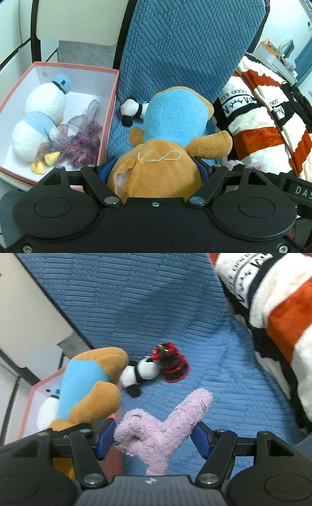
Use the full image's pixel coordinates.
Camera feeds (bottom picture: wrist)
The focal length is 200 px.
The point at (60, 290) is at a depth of fourteen inches.
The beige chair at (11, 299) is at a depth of fifteen inches.
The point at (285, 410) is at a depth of eleven inches.
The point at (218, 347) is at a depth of eighteen inches.
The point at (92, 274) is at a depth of fourteen inches.
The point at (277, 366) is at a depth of twelve inches.
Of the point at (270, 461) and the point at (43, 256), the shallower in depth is the point at (270, 461).
